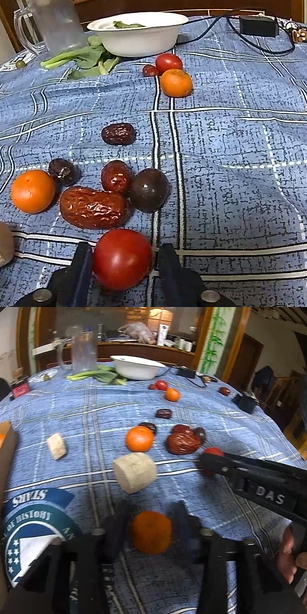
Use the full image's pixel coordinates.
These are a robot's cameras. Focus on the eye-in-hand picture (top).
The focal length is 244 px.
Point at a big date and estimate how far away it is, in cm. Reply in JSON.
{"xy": [95, 207], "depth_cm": 14.0}
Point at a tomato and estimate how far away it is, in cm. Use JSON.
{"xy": [122, 259], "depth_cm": 10.9}
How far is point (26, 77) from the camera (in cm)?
40.8
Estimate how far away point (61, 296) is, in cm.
7.8
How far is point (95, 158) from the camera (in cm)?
19.4
